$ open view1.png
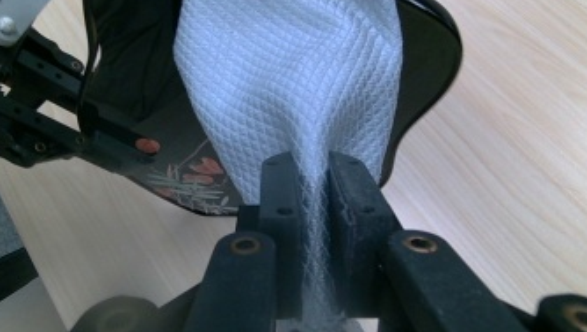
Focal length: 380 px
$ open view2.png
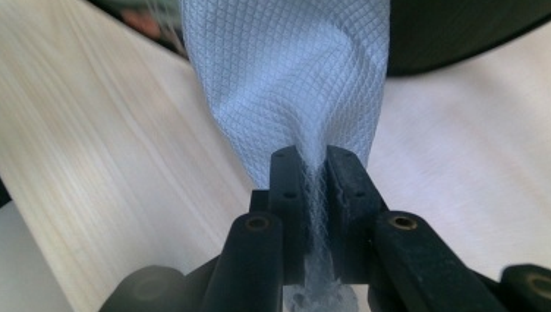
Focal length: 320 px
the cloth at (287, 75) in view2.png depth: 4 inches
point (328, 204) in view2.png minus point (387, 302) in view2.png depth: 1 inch
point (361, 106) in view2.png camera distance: 4 inches
